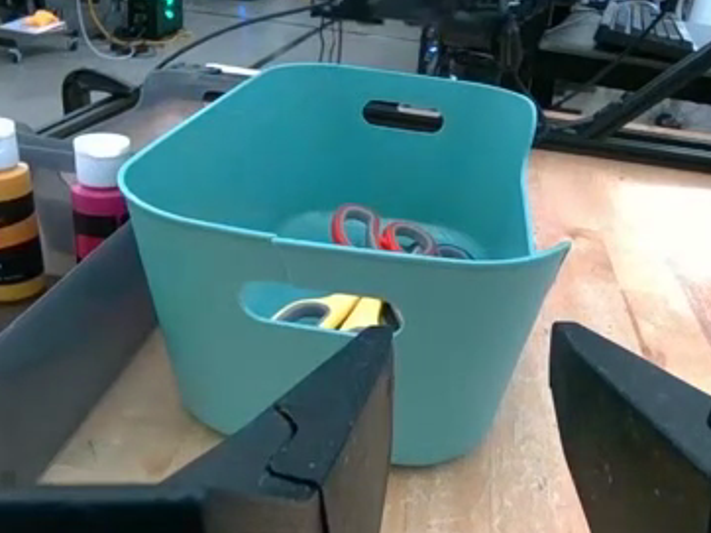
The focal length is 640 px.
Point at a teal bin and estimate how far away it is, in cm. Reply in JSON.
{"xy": [238, 185], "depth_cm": 39.9}
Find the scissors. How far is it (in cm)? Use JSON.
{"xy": [405, 236], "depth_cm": 44.4}
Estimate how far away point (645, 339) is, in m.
0.40
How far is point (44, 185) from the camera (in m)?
0.37
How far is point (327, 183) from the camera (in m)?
0.48
